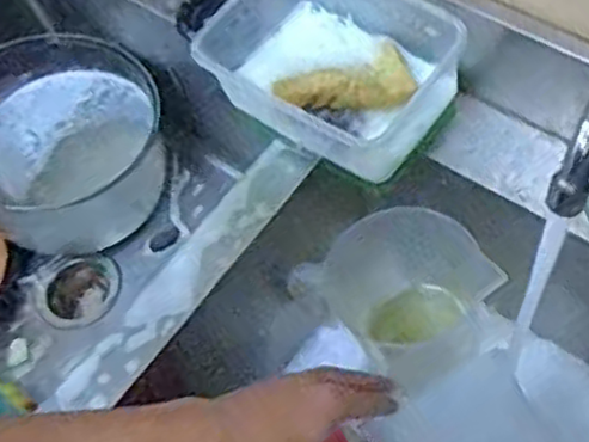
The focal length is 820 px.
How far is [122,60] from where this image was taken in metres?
1.124

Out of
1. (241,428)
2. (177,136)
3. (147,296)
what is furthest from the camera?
(177,136)

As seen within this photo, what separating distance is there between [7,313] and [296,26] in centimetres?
54.0

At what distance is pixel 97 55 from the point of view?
1126 mm

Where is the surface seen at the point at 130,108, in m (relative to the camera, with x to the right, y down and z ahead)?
(-0.205, -0.144, 1.096)

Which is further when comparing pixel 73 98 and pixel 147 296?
pixel 73 98

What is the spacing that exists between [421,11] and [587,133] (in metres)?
0.302

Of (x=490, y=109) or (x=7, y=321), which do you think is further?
(x=7, y=321)

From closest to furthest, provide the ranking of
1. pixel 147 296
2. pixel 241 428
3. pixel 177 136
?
pixel 241 428
pixel 147 296
pixel 177 136

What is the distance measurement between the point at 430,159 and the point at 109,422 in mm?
398

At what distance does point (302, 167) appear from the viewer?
2.544 ft

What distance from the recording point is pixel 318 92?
28.73 inches

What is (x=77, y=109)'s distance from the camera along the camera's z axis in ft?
3.641

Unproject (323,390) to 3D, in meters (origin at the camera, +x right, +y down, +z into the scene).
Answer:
(0.020, 0.114, 0.554)

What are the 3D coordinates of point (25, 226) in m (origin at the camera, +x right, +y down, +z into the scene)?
(-0.333, 0.007, 1.096)

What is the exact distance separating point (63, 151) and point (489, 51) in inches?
22.76

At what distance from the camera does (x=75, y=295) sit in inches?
42.95

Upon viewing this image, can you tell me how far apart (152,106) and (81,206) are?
0.518ft

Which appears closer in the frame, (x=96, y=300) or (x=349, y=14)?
(x=349, y=14)

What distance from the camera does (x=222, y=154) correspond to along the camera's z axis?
1089 millimetres

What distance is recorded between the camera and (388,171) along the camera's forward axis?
722 mm

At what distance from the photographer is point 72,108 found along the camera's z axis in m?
1.110

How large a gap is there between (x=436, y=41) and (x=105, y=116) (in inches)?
21.05
